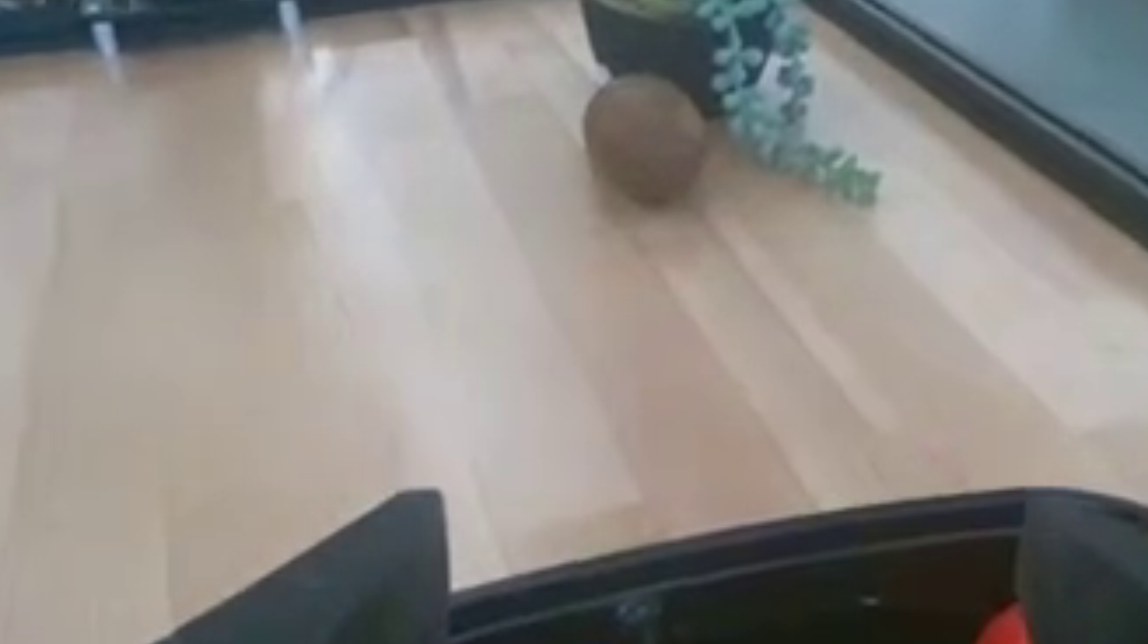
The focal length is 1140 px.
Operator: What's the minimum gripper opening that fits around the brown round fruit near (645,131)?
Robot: ~5.6 centimetres
